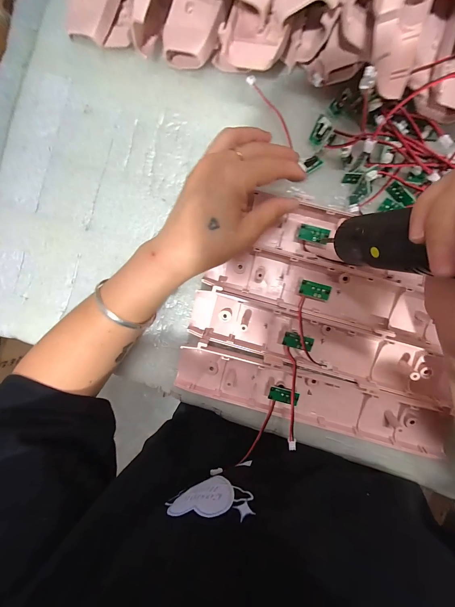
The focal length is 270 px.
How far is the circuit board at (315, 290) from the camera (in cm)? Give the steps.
Edge pixels: (299, 287), (329, 295)
Real size ≈ 3.1 cm
Apparent size = √((329 - 299)² + (295 - 287)²) = 31 px
Depth = focal length × real size / apparent size = 270 × 3.1 / 31 = 27.0 cm
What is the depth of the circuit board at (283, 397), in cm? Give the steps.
Edge pixels: (269, 392), (298, 399)
Real size ≈ 3.0 cm
Apparent size = √((298 - 269)² + (399 - 392)²) = 30 px
Depth = focal length × real size / apparent size = 270 × 3.0 / 30 = 27.0 cm
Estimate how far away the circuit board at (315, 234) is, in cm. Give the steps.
Edge pixels: (296, 233), (331, 238)
Real size ≈ 3.4 cm
Apparent size = √((331 - 296)² + (238 - 233)²) = 35 px
Depth = focal length × real size / apparent size = 270 × 3.4 / 35 = 26.2 cm
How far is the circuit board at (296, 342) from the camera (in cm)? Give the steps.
Edge pixels: (283, 337), (312, 346)
Real size ≈ 3.1 cm
Apparent size = √((312 - 283)² + (346 - 337)²) = 30 px
Depth = focal length × real size / apparent size = 270 × 3.1 / 30 = 27.9 cm
